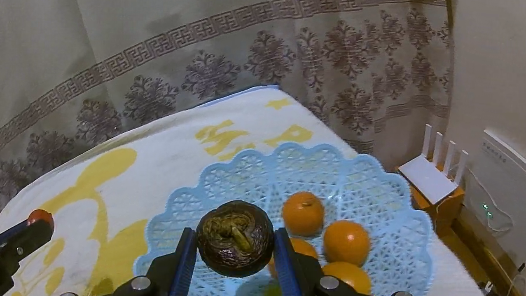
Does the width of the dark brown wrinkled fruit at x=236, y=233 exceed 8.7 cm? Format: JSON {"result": false}
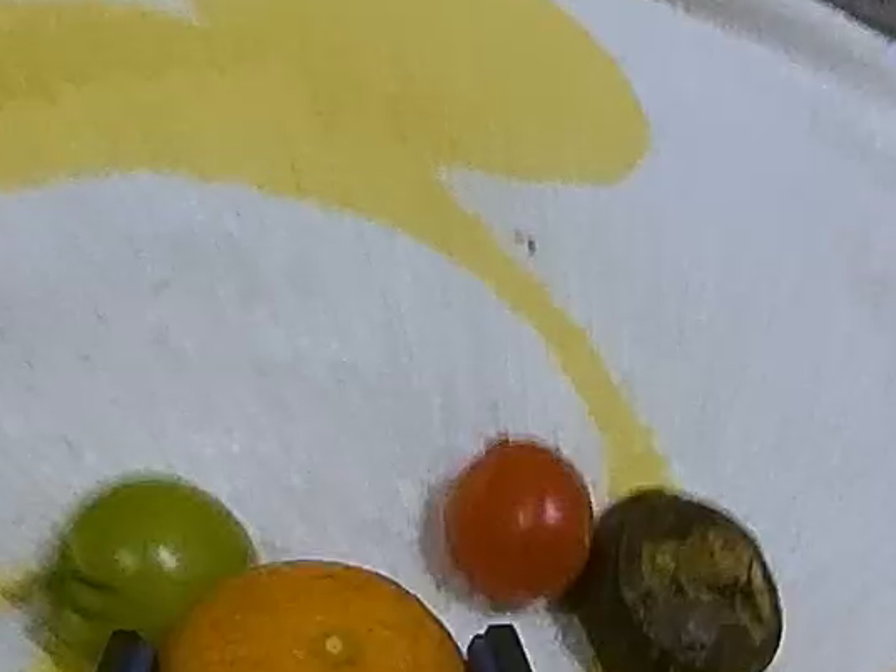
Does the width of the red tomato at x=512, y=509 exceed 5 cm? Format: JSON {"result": false}
